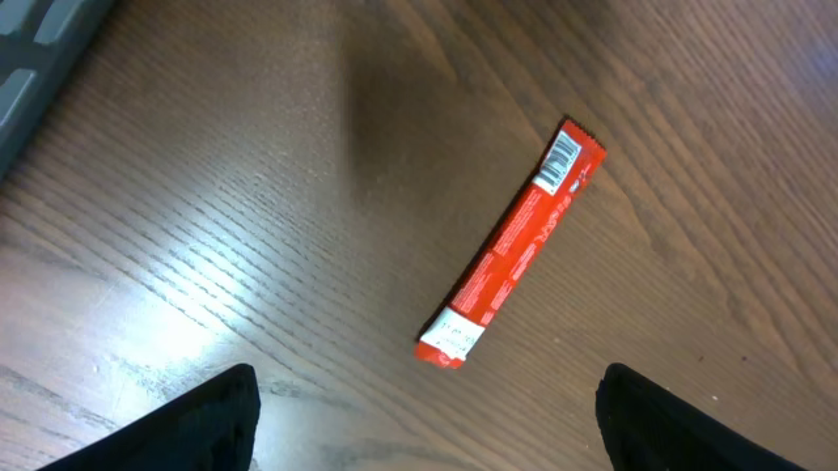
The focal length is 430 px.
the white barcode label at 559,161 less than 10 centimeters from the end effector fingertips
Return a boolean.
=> False
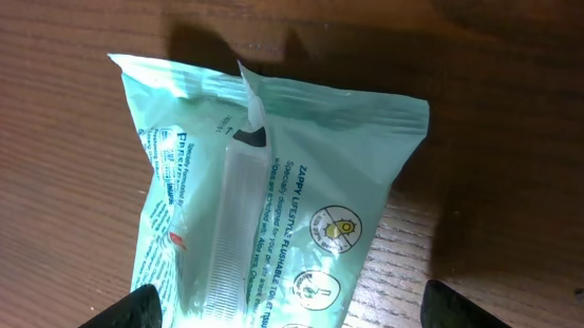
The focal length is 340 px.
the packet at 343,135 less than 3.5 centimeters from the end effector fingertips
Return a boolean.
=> False
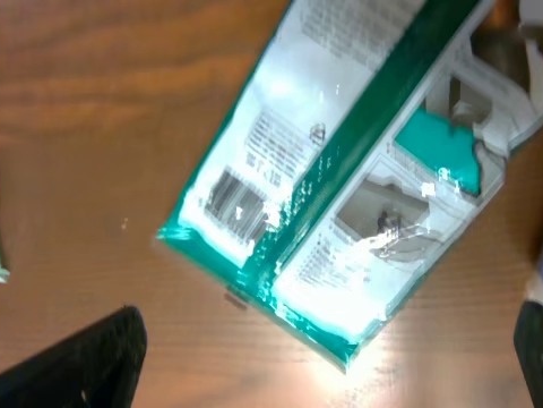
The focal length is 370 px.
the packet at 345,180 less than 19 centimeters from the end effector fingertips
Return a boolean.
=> True
